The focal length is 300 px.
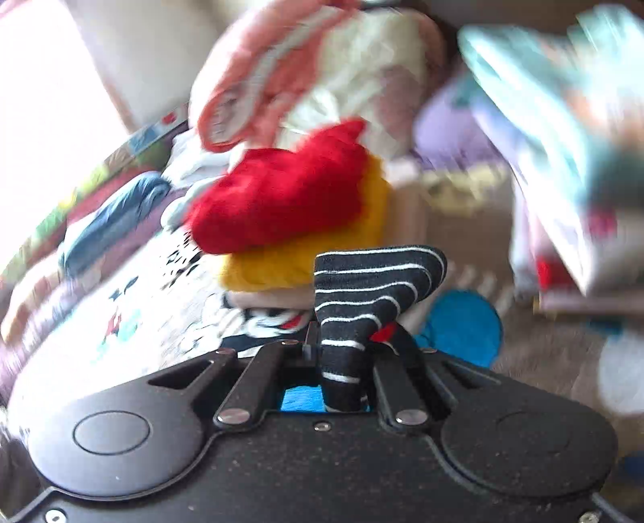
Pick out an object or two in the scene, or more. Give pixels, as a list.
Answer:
- striped sock (374, 298)

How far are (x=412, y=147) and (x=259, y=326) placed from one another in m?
0.397

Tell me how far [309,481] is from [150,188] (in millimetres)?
1219

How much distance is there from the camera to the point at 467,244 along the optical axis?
30.5cm

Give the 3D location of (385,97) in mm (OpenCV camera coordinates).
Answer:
(117, -304, 500)

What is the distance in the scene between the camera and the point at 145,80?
3.875ft

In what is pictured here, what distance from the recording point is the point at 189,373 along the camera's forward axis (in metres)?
0.080

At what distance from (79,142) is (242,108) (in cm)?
122.6

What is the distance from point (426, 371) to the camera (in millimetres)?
85

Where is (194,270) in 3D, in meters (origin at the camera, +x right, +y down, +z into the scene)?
(-0.262, 0.024, 0.571)

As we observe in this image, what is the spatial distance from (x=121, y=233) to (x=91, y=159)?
0.672m

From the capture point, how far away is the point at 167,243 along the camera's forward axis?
0.821 meters

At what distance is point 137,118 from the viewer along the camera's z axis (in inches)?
48.43

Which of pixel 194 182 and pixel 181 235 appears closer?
pixel 181 235

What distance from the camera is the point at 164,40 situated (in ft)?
3.788

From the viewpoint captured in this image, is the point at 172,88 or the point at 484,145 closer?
the point at 484,145

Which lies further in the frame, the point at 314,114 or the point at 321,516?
the point at 314,114

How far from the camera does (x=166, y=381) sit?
0.074 m
